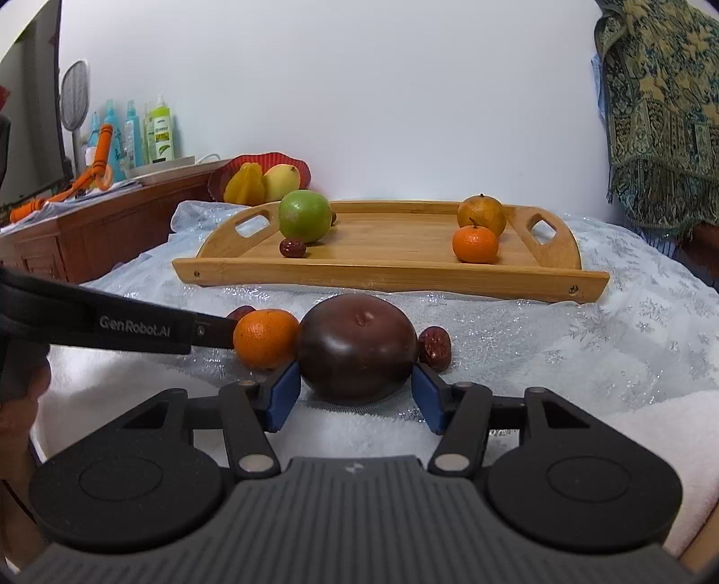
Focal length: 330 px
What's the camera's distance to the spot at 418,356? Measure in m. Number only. 0.184
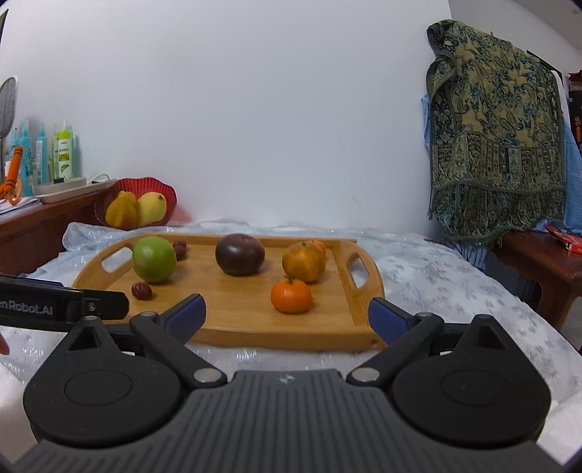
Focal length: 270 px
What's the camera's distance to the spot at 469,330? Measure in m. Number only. 0.072
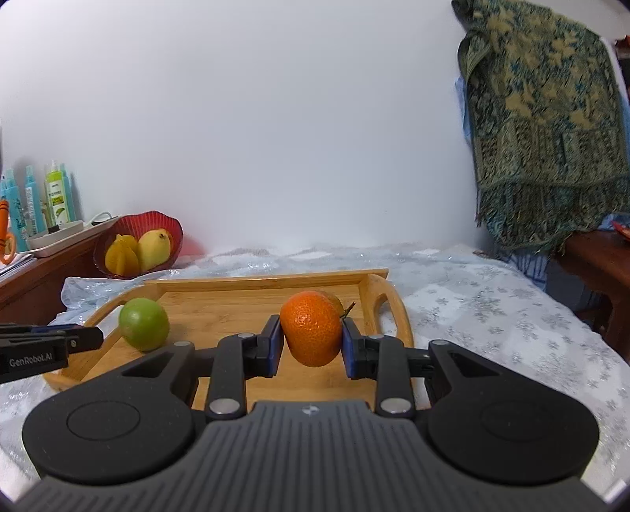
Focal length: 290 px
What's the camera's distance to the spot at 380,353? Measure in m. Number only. 0.086
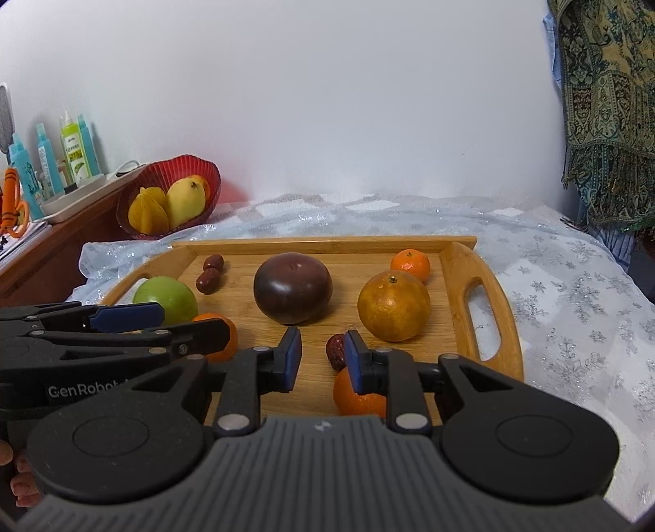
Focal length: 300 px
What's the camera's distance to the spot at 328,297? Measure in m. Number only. 0.250
